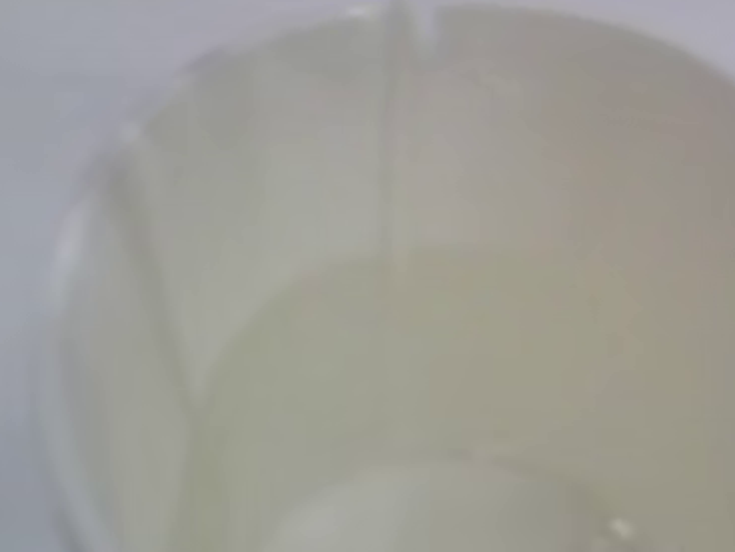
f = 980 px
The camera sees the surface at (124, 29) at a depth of 49.8 cm.
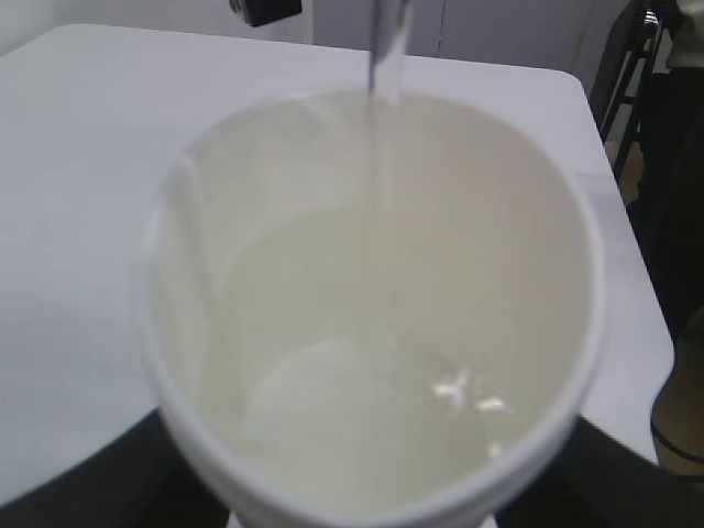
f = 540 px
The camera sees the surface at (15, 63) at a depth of 54.4 cm.
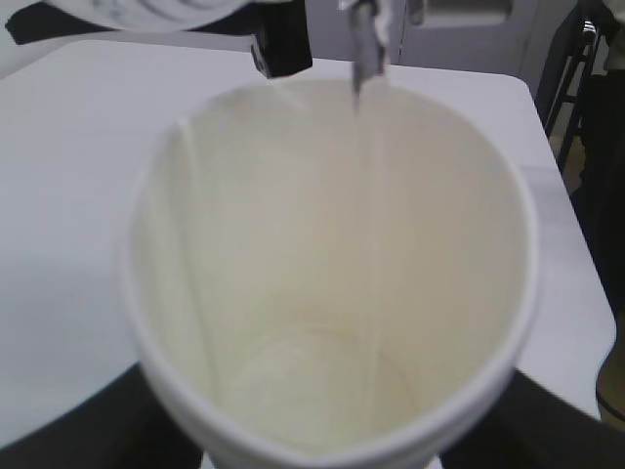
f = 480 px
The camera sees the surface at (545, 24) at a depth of 136.3 cm.
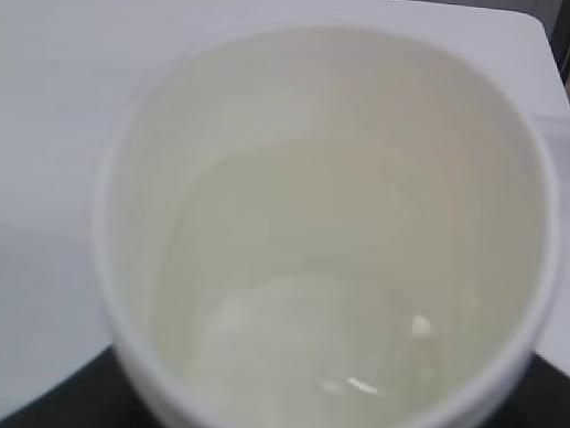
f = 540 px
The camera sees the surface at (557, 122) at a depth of 39.1 cm.
